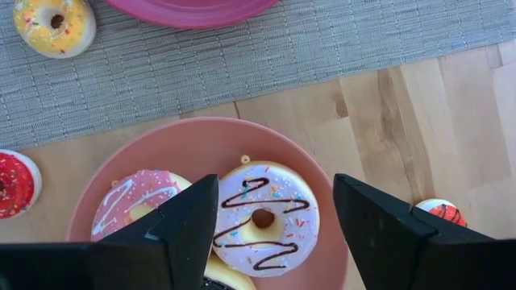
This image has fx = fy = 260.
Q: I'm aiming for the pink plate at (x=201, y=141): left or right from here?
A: left
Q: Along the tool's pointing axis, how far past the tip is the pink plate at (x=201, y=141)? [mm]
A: 86 mm
